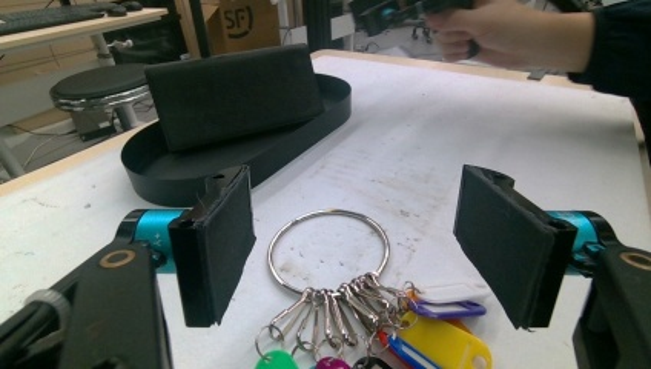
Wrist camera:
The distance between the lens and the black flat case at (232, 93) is 37.8 cm.
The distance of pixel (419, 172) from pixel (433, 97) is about 19.9 cm.
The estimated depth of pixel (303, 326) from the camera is 18.6 cm.
